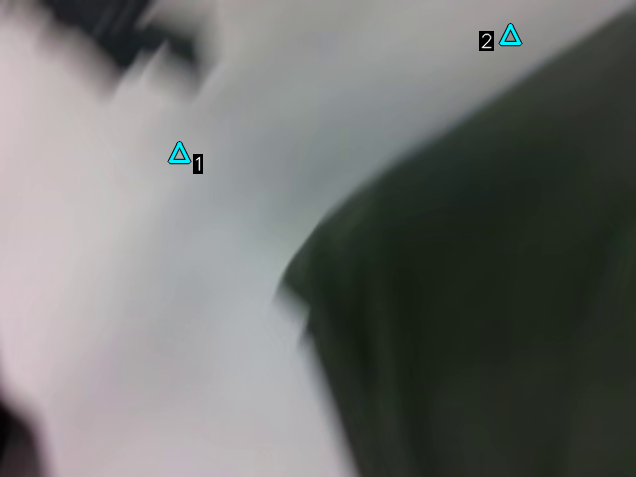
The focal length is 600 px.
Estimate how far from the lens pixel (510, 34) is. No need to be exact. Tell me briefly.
Estimated at 39 centimeters.
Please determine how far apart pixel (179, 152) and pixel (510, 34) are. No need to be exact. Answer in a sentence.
My estimate is 25 centimeters.
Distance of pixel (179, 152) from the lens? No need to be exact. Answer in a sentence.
Its depth is about 46 centimeters.
